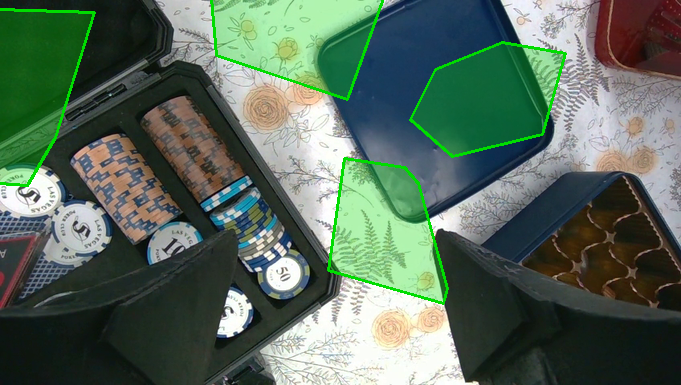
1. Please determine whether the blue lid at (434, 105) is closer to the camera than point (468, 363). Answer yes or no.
No.
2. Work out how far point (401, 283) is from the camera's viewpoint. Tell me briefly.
Maybe 13.1 inches.
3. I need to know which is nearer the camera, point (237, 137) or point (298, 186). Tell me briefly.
Point (237, 137) is in front.
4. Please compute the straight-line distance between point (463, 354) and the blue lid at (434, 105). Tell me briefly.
Around 10.2 inches.
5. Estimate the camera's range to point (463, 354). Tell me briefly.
The camera is 4.5 inches from point (463, 354).
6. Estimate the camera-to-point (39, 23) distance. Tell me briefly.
Roughly 8.3 inches from the viewpoint.
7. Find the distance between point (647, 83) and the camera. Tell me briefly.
The depth is 14.5 inches.
